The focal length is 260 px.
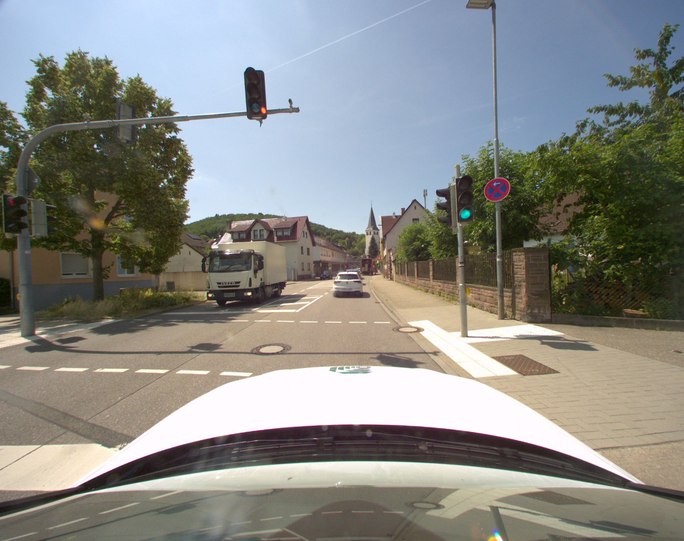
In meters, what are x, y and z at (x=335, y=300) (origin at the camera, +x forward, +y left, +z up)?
(13.19, 0.57, -1.60)

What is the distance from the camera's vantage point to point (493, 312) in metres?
7.51

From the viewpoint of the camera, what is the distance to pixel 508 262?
22.8ft

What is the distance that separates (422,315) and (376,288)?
12.2 m

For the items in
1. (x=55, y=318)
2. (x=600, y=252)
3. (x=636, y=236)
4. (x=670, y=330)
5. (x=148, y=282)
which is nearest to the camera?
(x=670, y=330)

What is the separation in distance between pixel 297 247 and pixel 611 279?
135 ft

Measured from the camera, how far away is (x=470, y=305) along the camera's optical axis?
8.88 meters

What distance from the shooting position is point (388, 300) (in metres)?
11.8

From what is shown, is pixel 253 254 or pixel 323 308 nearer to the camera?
pixel 323 308

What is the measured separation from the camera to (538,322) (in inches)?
235

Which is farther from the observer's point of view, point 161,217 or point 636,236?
point 161,217

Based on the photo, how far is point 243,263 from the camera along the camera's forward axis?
43.5 feet

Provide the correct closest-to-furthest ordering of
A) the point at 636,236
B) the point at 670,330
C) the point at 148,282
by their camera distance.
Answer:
1. the point at 670,330
2. the point at 636,236
3. the point at 148,282

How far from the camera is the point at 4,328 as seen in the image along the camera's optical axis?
7691 millimetres

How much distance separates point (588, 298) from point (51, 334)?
45.5 feet

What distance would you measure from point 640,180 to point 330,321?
8128mm

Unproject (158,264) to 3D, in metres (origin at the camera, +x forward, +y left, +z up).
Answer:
(13.89, 10.24, 0.22)

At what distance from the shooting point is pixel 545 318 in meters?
6.00

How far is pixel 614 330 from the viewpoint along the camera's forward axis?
5.15 metres

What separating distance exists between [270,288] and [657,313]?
44.2 feet

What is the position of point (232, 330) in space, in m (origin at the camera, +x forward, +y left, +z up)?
(6.62, 2.97, -1.58)

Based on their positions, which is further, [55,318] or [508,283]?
[55,318]

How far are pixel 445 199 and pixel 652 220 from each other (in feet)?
15.1
